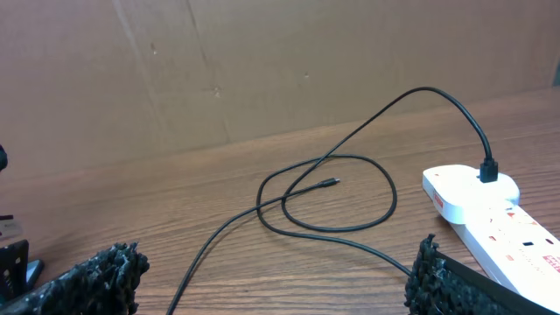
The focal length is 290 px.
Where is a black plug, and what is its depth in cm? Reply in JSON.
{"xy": [488, 166], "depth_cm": 26.8}
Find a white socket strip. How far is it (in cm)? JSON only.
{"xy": [512, 245], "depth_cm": 24.5}
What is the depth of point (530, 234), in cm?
25.3
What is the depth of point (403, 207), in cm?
34.8
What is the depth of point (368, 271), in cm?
28.0
